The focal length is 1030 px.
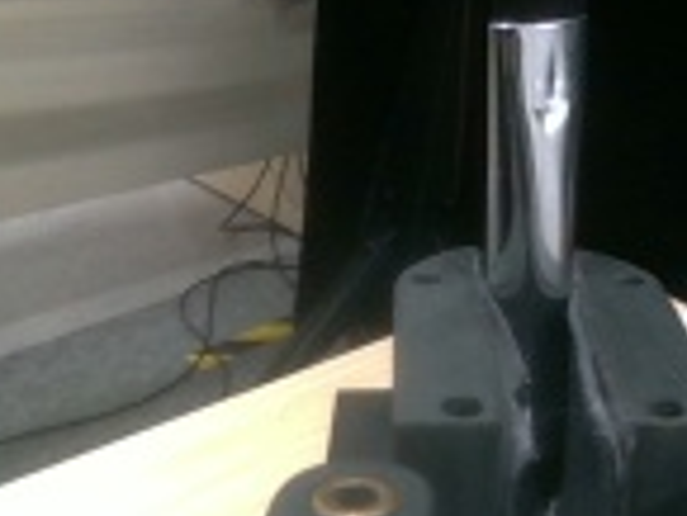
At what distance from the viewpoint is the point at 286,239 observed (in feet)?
7.14

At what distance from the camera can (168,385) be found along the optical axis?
1.73 meters

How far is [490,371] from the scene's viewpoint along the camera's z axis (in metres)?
0.08

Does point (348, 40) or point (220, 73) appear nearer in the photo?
point (348, 40)

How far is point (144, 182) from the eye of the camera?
1774 mm

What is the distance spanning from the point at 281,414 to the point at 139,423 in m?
1.17

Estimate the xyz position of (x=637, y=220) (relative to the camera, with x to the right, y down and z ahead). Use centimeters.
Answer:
(42.4, -5.5, 145.5)

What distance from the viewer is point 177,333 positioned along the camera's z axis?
73.82 inches

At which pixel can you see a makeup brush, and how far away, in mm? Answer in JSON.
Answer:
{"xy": [533, 92], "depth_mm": 89}

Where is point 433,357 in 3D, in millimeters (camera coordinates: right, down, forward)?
(8, 8, 87)

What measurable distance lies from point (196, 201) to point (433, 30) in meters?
0.85

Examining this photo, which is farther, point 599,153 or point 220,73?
point 220,73

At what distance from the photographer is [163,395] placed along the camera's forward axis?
5.583ft

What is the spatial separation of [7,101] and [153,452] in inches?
45.88

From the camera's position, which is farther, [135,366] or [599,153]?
[135,366]

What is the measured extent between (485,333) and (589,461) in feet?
0.05

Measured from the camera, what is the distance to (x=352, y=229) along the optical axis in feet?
5.17

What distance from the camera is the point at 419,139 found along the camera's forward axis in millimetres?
1537
